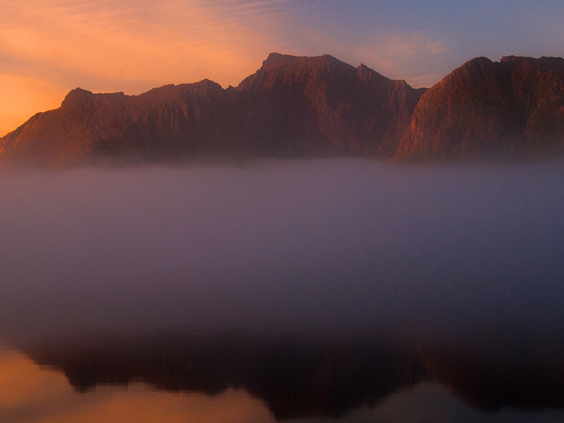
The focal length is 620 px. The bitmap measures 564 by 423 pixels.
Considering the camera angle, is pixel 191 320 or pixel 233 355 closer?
pixel 233 355

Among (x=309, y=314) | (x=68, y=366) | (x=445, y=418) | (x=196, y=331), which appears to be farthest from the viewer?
(x=309, y=314)

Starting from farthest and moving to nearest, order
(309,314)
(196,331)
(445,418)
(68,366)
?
(309,314), (196,331), (68,366), (445,418)

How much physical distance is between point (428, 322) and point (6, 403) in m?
56.0

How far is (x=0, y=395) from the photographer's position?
123ft

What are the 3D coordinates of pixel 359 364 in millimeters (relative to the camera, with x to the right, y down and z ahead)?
(5452, 12136, 53480)

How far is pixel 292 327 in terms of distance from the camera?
239 feet

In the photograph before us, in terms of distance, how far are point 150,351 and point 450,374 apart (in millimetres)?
24063

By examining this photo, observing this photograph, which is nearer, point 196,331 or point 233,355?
point 233,355

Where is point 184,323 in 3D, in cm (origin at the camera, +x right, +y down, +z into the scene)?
(-1193, 1326, 7333)

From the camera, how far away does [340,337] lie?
6702 centimetres

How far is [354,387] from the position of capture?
45.3 metres

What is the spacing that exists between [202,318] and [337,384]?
3543 cm

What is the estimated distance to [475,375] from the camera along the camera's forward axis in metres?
51.4

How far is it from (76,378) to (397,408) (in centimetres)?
2128

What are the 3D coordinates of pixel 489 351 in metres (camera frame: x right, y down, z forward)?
(17.36, 12.36, 62.39)

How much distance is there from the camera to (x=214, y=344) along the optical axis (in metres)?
60.3

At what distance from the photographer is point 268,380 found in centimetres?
4595

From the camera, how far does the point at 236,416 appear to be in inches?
1424

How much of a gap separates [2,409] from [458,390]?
2959 cm

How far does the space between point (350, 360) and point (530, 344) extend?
21.9 m

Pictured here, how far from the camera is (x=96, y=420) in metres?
33.6
